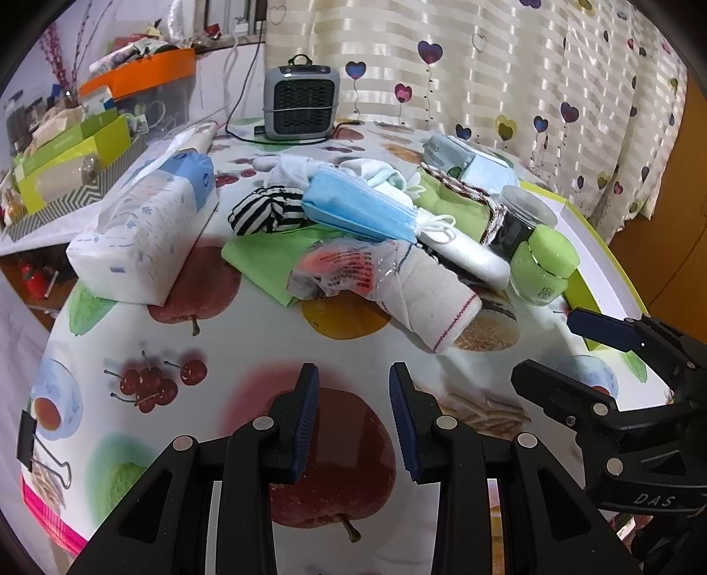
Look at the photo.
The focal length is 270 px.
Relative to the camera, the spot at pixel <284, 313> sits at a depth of 0.180 m.
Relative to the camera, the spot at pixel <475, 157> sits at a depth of 0.265 m.
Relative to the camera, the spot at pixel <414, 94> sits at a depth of 0.500 m.
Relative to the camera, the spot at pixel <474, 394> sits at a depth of 0.156 m.
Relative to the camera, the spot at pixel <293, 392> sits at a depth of 0.096 m.
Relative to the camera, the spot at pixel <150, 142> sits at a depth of 0.409 m.
